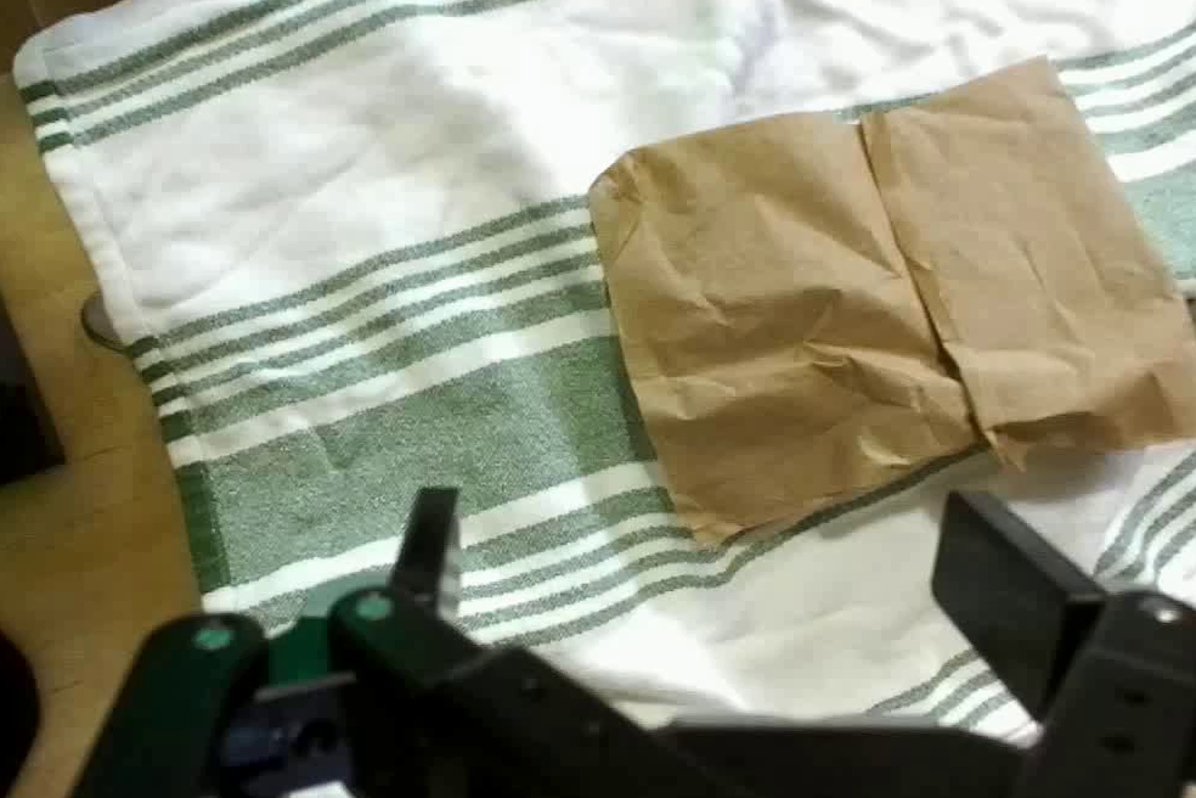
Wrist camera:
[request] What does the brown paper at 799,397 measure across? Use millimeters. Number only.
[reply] 114
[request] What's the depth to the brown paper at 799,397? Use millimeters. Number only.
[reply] 352
